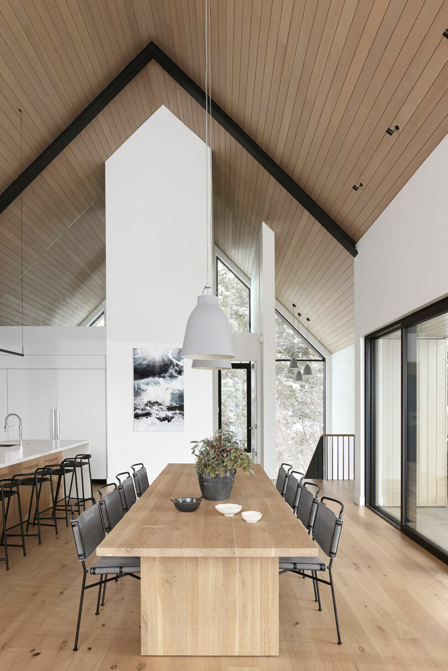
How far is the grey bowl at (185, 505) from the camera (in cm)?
310.4
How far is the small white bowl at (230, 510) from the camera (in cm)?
303.5
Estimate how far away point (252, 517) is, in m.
2.88
